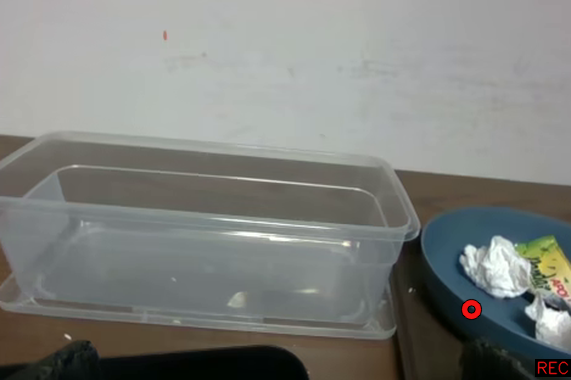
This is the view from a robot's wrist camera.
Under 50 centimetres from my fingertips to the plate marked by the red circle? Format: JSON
{"value": true}

